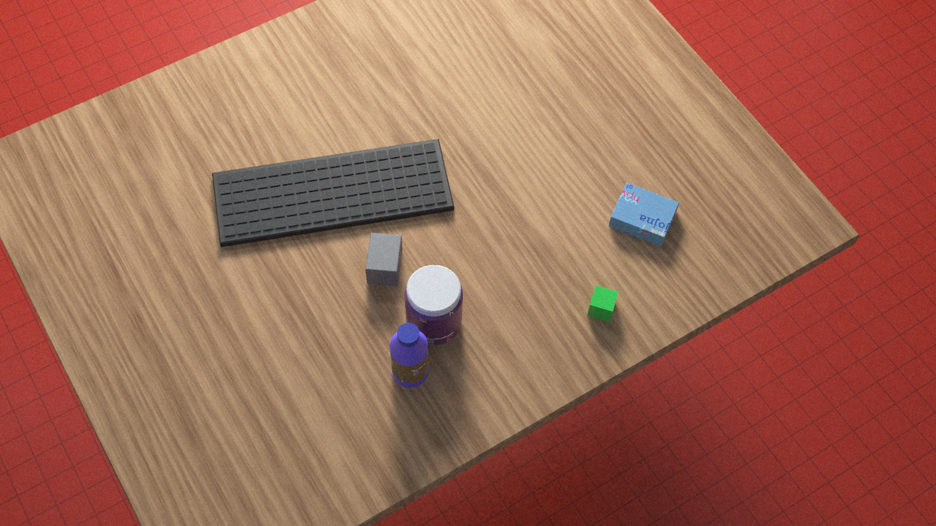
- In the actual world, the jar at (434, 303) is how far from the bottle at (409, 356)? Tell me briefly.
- The distance is about 0.08 m.
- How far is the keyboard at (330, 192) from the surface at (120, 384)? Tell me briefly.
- Straight line: 0.42 m.
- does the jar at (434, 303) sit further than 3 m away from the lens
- No
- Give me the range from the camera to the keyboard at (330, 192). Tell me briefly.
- I'd estimate 1.79 m.
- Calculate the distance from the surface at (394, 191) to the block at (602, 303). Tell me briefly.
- approx 0.37 m
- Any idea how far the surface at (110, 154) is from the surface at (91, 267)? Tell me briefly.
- It's about 0.20 m.
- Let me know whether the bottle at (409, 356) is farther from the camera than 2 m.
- No
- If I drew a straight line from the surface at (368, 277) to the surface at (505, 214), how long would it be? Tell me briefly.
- They're about 0.24 m apart.
